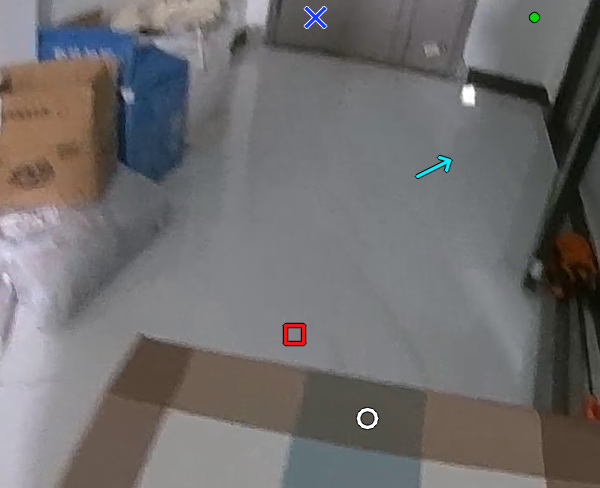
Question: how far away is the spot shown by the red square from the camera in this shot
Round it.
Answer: The camera is 0.97 m from the spot shown by the red square.

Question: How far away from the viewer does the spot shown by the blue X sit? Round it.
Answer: The depth is 2.39 m.

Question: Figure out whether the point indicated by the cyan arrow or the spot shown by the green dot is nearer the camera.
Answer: The closer one is the point indicated by the cyan arrow.

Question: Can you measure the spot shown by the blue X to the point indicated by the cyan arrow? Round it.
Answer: That's roughly 1.12 m.

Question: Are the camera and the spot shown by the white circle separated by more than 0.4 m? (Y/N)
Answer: N.

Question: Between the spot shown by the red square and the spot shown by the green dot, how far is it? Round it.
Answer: They're about 1.84 m apart.

